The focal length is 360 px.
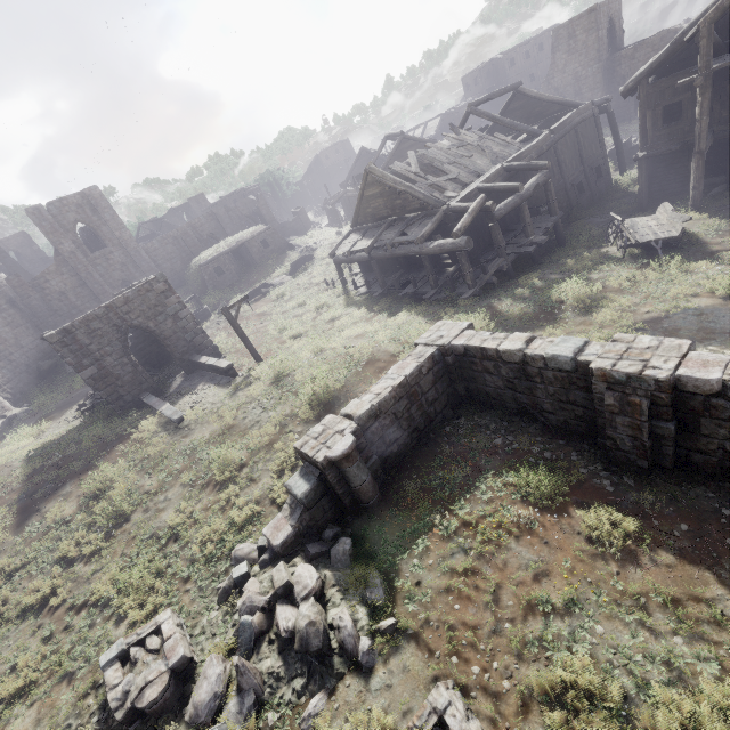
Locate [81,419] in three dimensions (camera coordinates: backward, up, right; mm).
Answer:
(-20938, -3108, -16259)

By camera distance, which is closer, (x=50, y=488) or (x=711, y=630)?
(x=711, y=630)

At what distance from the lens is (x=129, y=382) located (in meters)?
18.8

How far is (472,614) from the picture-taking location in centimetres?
639

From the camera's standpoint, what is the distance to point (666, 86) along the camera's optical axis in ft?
55.0

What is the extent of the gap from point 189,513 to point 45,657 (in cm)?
401

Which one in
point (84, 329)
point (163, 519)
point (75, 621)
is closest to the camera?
point (75, 621)

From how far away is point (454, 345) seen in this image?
10141 mm

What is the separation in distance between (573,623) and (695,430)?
4.13 metres

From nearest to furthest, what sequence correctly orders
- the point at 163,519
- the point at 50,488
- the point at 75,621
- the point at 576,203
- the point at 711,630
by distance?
1. the point at 711,630
2. the point at 75,621
3. the point at 163,519
4. the point at 50,488
5. the point at 576,203

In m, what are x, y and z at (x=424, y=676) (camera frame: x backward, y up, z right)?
(-5.83, -4.98, 0.96)

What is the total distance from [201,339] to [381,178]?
13626 mm

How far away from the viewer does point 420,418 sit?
10.4m

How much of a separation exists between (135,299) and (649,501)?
21.7m

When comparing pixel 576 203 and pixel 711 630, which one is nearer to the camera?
pixel 711 630

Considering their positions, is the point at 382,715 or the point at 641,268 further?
the point at 641,268

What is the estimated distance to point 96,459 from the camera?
48.0 feet

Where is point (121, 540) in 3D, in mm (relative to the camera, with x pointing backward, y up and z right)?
(-11055, -5303, -7376)

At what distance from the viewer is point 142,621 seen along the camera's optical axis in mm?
8312

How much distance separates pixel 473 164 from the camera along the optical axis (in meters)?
20.5

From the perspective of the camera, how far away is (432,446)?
1023 cm

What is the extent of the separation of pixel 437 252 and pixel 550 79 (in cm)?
3791

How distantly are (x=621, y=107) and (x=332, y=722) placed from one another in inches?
2085
